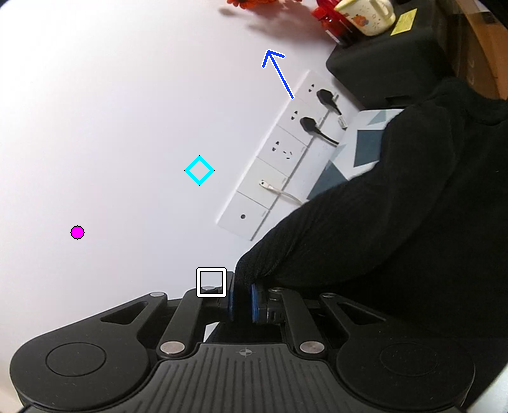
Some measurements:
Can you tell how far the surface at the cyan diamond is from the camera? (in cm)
Around 46.8 centimeters.
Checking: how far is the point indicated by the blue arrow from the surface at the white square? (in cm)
Around 53.7 centimeters.
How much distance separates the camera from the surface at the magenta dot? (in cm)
Around 46.5 centimeters.
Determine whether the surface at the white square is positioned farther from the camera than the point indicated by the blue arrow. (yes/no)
Yes.
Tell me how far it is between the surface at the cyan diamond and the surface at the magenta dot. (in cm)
Around 32.7 centimeters.
